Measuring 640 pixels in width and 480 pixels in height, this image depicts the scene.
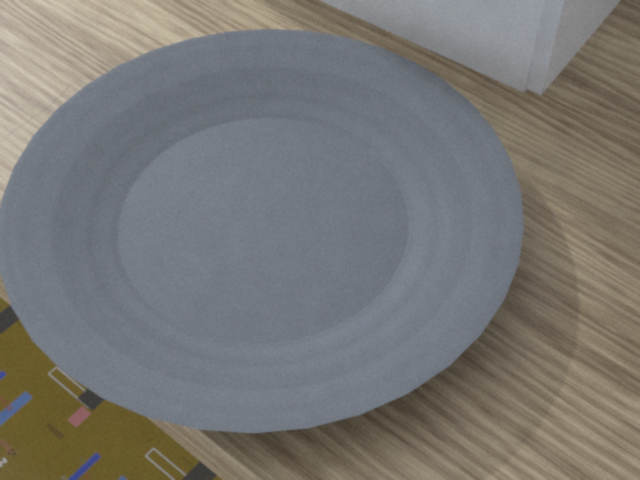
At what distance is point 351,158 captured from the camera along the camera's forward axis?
47.6 centimetres

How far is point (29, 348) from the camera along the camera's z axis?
1.188 metres

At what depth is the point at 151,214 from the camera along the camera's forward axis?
45.3cm

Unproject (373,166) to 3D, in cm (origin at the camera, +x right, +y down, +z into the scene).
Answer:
(2.7, -3.7, 47.2)

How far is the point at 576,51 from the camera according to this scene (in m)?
0.530

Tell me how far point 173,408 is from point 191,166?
0.146 m

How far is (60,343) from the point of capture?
1.278 feet

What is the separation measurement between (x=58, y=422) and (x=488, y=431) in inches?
33.21

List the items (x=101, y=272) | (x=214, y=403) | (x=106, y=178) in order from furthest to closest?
(x=106, y=178) → (x=101, y=272) → (x=214, y=403)

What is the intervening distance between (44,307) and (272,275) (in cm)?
10.2

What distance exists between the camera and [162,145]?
1.577 feet

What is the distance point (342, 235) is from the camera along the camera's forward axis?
0.445 meters

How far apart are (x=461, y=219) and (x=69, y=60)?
0.245 m

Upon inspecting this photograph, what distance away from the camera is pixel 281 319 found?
1.362 ft

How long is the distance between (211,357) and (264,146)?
0.130m

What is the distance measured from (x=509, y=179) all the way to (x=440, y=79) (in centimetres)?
7.5

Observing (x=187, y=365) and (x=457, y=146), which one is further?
(x=457, y=146)

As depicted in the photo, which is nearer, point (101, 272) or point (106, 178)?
point (101, 272)

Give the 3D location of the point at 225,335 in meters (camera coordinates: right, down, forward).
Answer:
(-0.042, 0.042, 0.410)

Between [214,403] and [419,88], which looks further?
[419,88]

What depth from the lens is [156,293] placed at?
0.424 m

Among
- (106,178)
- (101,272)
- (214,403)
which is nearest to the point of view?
(214,403)

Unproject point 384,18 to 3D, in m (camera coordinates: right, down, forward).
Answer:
(0.037, -0.128, 0.539)
